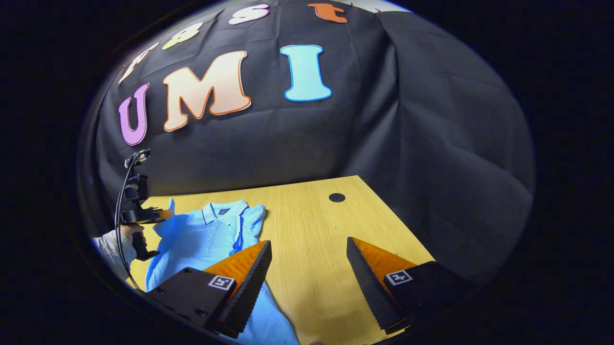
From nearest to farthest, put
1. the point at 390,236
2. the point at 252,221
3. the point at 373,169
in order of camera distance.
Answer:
the point at 390,236 → the point at 252,221 → the point at 373,169

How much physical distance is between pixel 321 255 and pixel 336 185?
1.076ft

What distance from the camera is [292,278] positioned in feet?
0.797

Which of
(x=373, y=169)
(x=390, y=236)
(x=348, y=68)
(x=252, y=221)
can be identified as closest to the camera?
(x=390, y=236)

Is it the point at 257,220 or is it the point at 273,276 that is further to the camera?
the point at 257,220

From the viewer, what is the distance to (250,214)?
421mm

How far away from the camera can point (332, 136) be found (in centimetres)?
56.1

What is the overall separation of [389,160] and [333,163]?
30.2 centimetres

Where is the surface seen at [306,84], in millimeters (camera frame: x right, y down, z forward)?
(-3, -371, 451)

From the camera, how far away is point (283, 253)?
1.006 feet

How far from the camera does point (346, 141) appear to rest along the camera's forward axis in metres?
0.586

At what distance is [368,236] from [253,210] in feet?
1.086

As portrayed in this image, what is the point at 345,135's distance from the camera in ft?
1.883

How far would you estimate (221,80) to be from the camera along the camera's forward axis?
1.224 ft

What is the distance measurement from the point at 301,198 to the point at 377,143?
43.9cm

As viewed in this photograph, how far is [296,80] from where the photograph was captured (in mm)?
441

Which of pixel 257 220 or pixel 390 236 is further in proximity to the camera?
pixel 257 220

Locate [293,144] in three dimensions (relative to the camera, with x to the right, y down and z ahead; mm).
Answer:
(-50, -132, 544)

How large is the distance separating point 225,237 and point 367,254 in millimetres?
375

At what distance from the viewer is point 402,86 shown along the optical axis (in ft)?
1.634

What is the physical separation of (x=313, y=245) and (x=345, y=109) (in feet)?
1.725

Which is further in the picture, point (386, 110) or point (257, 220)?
point (386, 110)

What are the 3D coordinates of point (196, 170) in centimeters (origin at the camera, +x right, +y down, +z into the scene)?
(-44.3, -2.5, 50.1)
